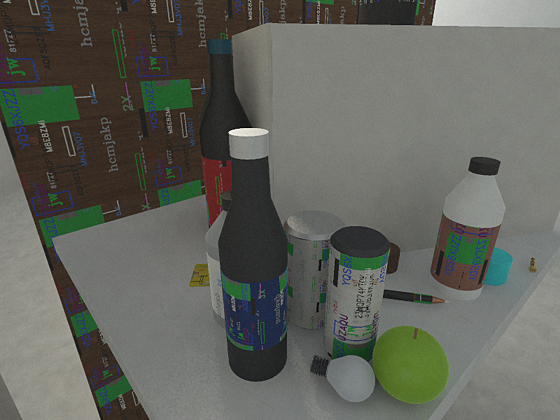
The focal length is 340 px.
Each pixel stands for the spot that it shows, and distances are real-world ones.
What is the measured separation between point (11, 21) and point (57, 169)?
9.75 inches

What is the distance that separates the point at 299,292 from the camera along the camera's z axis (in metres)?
0.368

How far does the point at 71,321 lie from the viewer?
2.496 ft

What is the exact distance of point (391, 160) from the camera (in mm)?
468

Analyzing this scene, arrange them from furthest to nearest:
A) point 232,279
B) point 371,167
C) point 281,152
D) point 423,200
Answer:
point 423,200
point 371,167
point 281,152
point 232,279

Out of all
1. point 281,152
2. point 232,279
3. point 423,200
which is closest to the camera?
point 232,279

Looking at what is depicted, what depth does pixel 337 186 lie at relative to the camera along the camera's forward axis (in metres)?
0.463

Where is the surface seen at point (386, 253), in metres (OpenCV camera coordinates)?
(0.092, 0.037, 0.295)

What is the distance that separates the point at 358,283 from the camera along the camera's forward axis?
0.298 m

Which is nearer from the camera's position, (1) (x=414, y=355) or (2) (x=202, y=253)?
(1) (x=414, y=355)

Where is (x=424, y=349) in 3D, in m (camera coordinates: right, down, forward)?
(0.121, 0.117, 0.289)

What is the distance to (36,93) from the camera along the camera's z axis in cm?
59.6

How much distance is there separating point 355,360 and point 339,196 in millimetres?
226

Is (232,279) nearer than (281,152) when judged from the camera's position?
Yes

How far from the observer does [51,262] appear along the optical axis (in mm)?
697

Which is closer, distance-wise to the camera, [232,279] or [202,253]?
[232,279]

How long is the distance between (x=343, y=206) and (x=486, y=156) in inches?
8.96

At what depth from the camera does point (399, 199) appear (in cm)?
49.7

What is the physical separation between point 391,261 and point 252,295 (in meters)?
0.261

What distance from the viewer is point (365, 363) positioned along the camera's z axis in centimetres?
30.4

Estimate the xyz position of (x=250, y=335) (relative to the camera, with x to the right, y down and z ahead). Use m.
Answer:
(-0.026, 0.111, 0.304)

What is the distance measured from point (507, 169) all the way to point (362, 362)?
401 millimetres

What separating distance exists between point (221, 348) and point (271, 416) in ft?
0.302
